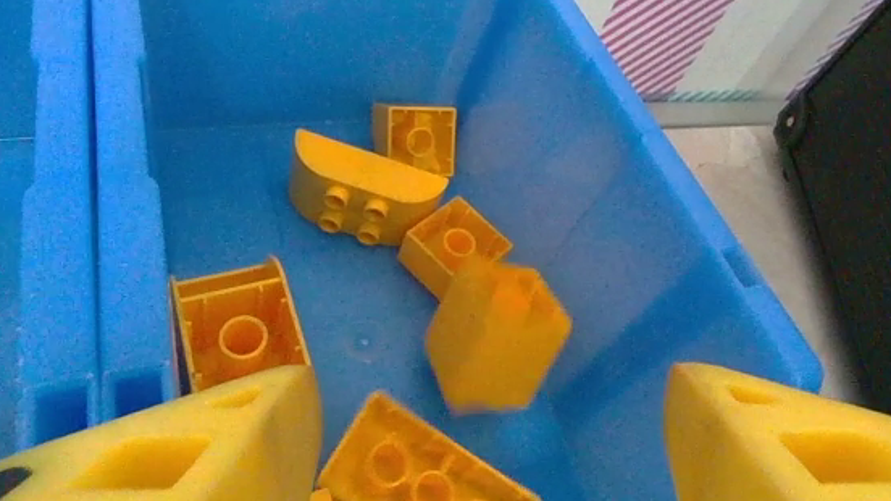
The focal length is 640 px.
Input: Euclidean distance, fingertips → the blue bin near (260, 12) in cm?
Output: 19.1
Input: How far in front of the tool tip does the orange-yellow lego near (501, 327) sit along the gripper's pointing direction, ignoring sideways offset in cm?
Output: 9.1
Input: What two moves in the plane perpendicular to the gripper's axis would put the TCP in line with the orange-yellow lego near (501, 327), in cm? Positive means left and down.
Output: (-0.4, 6.5)
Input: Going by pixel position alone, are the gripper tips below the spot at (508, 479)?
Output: no
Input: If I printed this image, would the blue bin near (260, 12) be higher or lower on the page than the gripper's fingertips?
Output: higher
